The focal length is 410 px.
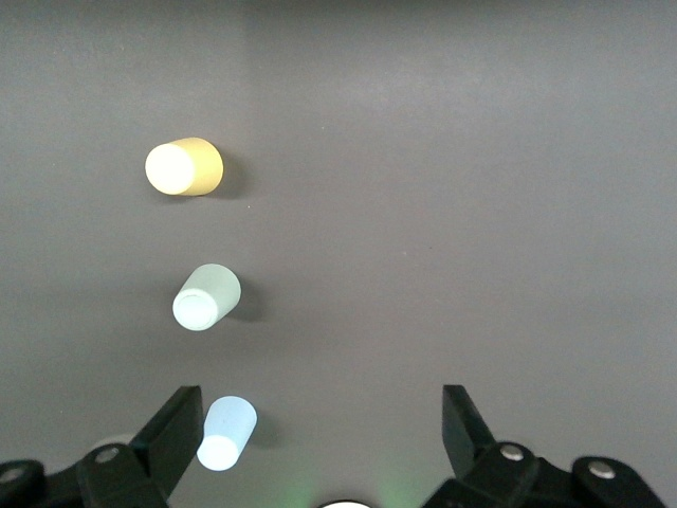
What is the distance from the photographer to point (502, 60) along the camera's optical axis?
517 mm

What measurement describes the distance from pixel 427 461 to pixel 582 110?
1.880 feet

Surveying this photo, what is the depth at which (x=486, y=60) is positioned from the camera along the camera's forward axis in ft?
1.696

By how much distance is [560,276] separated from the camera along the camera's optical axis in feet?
1.940

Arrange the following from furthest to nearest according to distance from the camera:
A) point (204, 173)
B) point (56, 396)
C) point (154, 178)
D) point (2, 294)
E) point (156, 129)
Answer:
point (56, 396), point (2, 294), point (156, 129), point (204, 173), point (154, 178)

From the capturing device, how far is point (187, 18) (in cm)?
49.9

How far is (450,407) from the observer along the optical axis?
13.9 centimetres

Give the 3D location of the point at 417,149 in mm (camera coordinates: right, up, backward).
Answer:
(101, 140, -543)

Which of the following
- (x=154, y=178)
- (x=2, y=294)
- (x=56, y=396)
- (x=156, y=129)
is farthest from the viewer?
(x=56, y=396)

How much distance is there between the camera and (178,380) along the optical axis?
2.042 ft

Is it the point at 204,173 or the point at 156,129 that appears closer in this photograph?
the point at 204,173

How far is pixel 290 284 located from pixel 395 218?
0.175 metres

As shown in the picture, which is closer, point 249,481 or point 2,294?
point 2,294

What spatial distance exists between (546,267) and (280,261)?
381 millimetres

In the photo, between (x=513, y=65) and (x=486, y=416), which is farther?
(x=486, y=416)

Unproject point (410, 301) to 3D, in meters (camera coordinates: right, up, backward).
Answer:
(0.101, -0.066, -0.596)

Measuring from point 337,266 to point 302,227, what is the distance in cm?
7.5

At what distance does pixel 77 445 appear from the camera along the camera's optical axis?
64.6 cm

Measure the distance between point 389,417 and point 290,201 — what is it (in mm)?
370

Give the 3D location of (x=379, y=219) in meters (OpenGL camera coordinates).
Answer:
(0.052, 0.050, -0.566)

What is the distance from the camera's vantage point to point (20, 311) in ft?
1.933

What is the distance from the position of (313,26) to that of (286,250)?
0.288 meters

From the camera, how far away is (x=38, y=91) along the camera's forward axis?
1.697 feet
